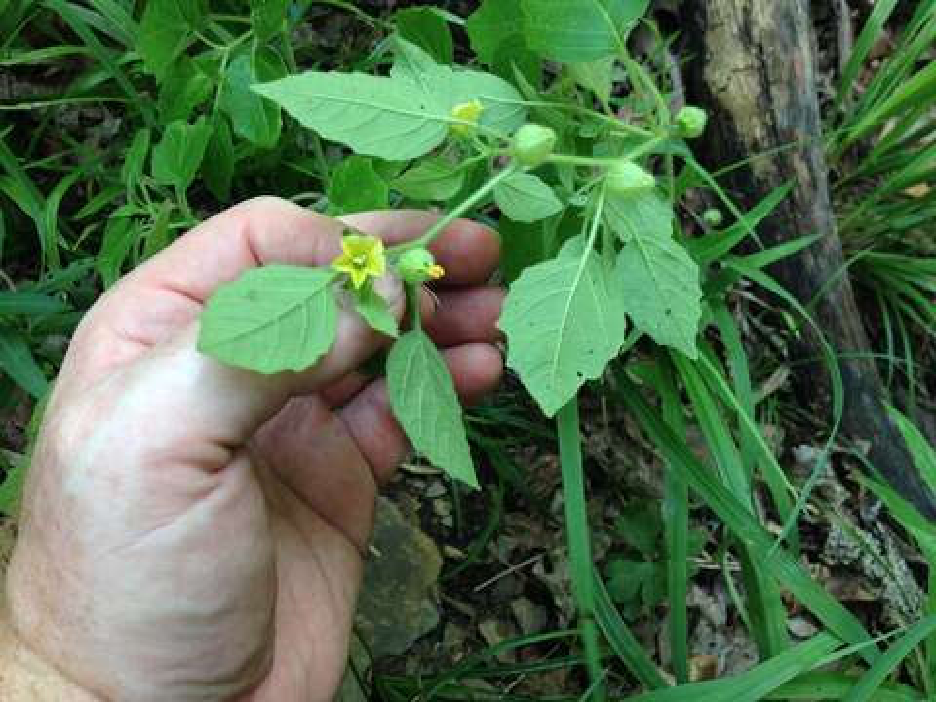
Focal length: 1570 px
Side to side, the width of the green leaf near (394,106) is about 29 millimetres.
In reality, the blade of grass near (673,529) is 7 millimetres wide.
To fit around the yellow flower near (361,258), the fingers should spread 13 millimetres.
